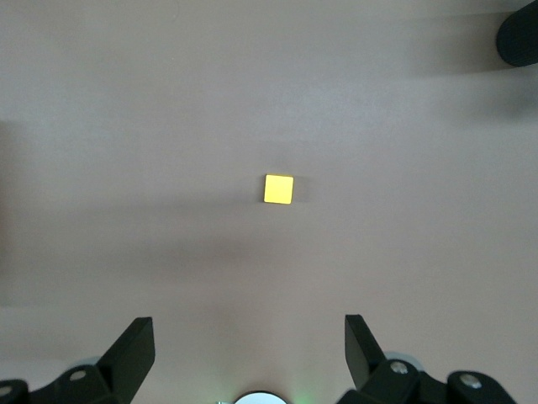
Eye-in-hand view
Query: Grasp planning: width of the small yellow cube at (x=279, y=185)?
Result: roughly 4.8 cm
